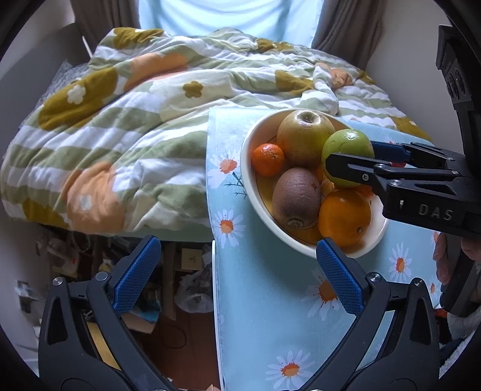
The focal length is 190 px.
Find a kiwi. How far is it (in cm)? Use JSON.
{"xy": [296, 198], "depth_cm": 16.0}
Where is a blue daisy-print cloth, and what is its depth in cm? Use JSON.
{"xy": [265, 301], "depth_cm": 14.9}
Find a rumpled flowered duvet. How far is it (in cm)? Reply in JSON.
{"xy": [135, 135], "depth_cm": 46.5}
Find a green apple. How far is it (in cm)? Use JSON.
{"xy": [346, 146], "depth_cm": 13.3}
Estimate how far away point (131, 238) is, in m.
0.561
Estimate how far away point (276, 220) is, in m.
0.175
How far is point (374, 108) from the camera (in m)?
0.664
